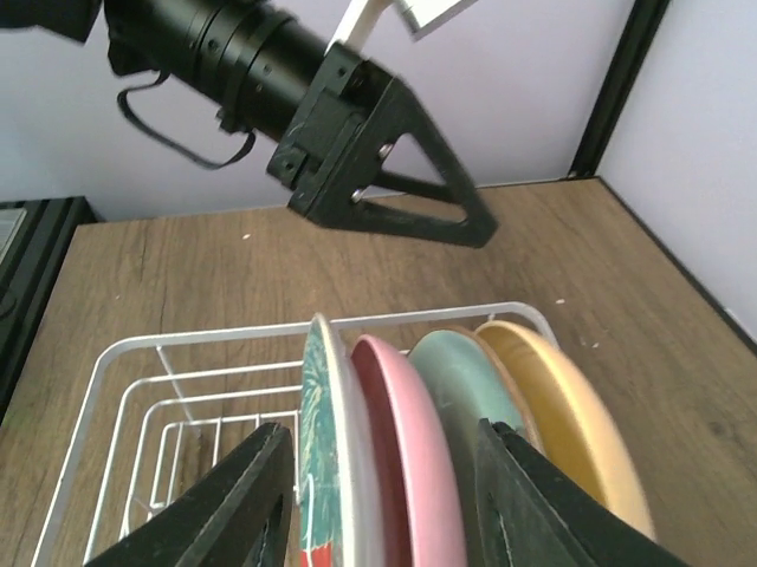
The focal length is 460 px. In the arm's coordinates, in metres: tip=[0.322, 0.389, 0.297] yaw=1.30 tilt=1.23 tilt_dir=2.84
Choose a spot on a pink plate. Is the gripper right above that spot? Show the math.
Pink plate: pixel (424, 534)
Going straight down, the gripper lands at: (367, 542)
Gap right in the picture ~ 0.019 m
Gap up in the picture ~ 0.007 m
Picture right, in the arm's axes = (cos(yaw), sin(yaw)) = (cos(1.30), sin(1.30)) = (0.267, 0.964)
Picture up, in the arm's axes = (-sin(yaw), cos(yaw)) = (-0.964, 0.267)
Move = gap right * picture right + gap up * picture up = 0.019 * (0.267, 0.964) + 0.007 * (-0.964, 0.267) = (-0.002, 0.020) m
New position = tip + move = (0.322, 0.389) + (-0.002, 0.020) = (0.320, 0.409) m
Length of the move = sqrt((-0.002)**2 + 0.020**2) = 0.02010 m
Lined up (within 0.02 m)? 0.02010 >= 0.02, so no
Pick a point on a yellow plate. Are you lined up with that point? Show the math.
Yellow plate: pixel (582, 440)
Going straight down, the gripper lands at: (367, 542)
Gap right in the picture ~ 0.082 m
Gap up in the picture ~ 0.040 m
Picture right, in the arm's axes = (cos(yaw), sin(yaw)) = (cos(1.30), sin(1.30)) = (0.267, 0.964)
Picture up, in the arm's axes = (-sin(yaw), cos(yaw)) = (-0.964, 0.267)
Move = gap right * picture right + gap up * picture up = 0.082 * (0.267, 0.964) + 0.040 * (-0.964, 0.267) = (-0.017, 0.090) m
New position = tip + move = (0.322, 0.389) + (-0.017, 0.090) = (0.305, 0.479) m
Length of the move = sqrt((-0.017)**2 + 0.090**2) = 0.092 m
Lined up (within 0.02 m)? 0.092 >= 0.02, so no
